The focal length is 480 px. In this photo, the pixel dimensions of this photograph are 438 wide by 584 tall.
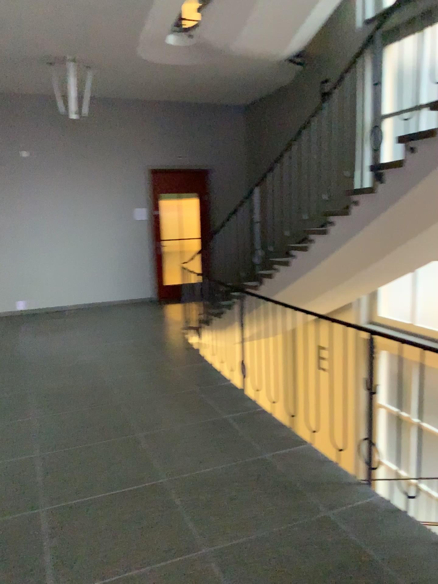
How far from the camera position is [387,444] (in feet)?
8.57

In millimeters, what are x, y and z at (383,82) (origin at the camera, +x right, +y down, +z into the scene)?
(1153, -1420, 3379)

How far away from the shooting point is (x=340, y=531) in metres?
2.37

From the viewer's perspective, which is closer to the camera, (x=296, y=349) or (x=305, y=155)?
(x=296, y=349)

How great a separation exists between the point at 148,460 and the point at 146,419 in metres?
0.64

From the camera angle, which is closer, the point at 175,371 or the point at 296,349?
the point at 296,349

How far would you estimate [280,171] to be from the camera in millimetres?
4734

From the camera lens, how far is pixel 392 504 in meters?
2.54

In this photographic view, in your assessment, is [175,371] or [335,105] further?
[175,371]

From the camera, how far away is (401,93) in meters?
3.25

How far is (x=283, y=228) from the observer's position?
4.85 meters

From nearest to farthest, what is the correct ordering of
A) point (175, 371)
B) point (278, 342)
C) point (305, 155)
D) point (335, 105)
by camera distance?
point (278, 342) < point (335, 105) < point (305, 155) < point (175, 371)

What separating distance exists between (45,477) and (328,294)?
10.3 ft

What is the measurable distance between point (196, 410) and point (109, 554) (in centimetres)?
170

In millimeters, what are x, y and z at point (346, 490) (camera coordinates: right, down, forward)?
(716, 1139, 2693)

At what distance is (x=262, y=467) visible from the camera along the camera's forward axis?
2982 mm

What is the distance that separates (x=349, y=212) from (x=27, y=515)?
305cm

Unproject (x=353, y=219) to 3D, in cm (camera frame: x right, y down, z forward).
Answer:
(108, -53, 385)

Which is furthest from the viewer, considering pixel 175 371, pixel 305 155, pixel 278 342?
pixel 175 371

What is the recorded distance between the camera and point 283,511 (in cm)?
255

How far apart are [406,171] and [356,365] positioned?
144 centimetres

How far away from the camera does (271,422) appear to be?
12.0ft

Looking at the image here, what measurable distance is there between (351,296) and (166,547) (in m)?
3.33
